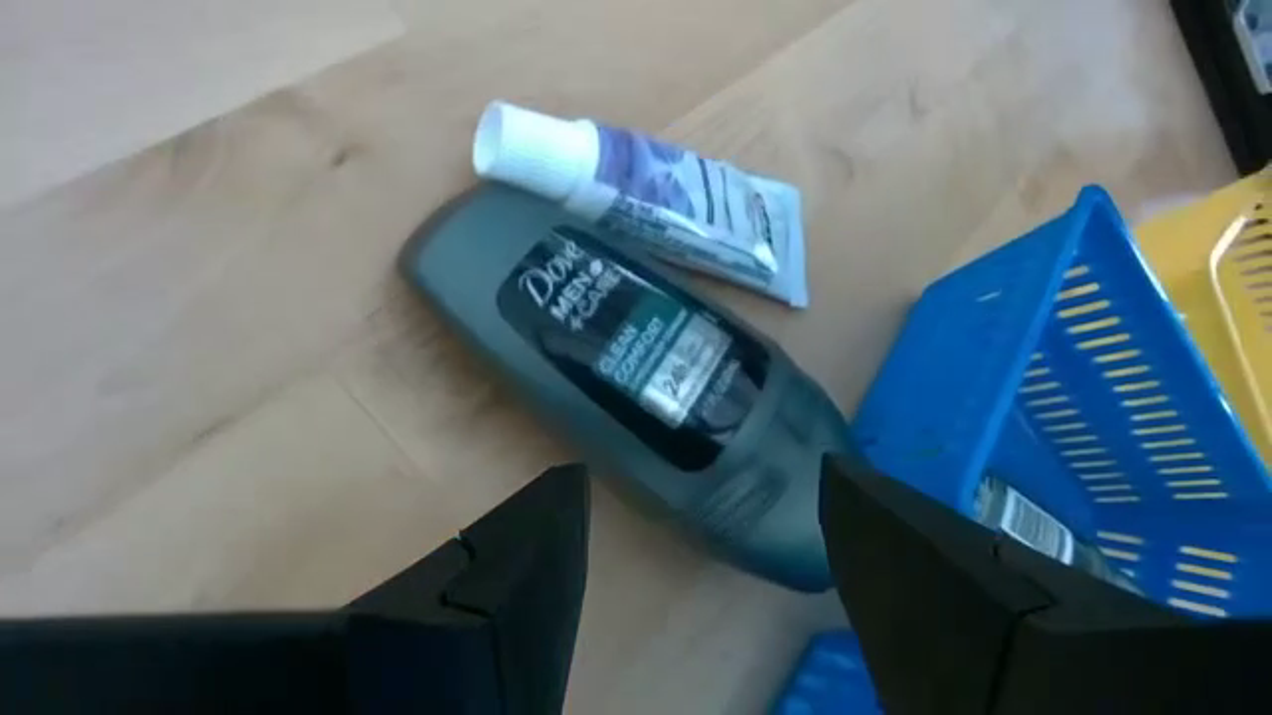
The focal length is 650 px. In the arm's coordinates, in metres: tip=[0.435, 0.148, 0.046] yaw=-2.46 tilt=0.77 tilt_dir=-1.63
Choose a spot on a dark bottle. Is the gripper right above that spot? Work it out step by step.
Dark bottle: pixel (636, 406)
Going straight down, the gripper lands at: (662, 477)
Offset right in the image ~ -0.006 m
Offset up in the image ~ 0.014 m
Image right, in the arm's axes = (cos(yaw), sin(yaw)) = (cos(-2.46), sin(-2.46)) = (-0.777, -0.630)
Image up, in the arm's axes = (-sin(yaw), cos(yaw)) = (0.630, -0.777)
Move = offset right * image right + offset up * image up = -0.006 * (-0.777, -0.630) + 0.014 * (0.630, -0.777) = (0.013, -0.007) m
Goal = tip + move = (0.435, 0.148) + (0.013, -0.007) = (0.448, 0.141) m
Length of the move = sqrt(0.013**2 + (-0.007)**2) = 0.015 m
Lined up (within 0.02 m)? 0.015 < 0.02, so yes
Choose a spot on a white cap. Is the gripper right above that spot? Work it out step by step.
White cap: pixel (533, 149)
Going straight down, the gripper lands at: (662, 477)
Offset right in the image ~ -0.023 m
Offset up in the image ~ 0.066 m
Image right, in the arm's axes = (cos(yaw), sin(yaw)) = (cos(-2.46), sin(-2.46)) = (-0.777, -0.630)
Image up, in the arm's axes = (-sin(yaw), cos(yaw)) = (0.630, -0.777)
Move = offset right * image right + offset up * image up = -0.023 * (-0.777, -0.630) + 0.066 * (0.630, -0.777) = (0.059, -0.037) m
Goal = tip + move = (0.435, 0.148) + (0.059, -0.037) = (0.494, 0.111) m
Length of the move = sqrt(0.059**2 + (-0.037)**2) = 0.070 m
Lined up (within 0.02 m)? 0.070 >= 0.02, so no
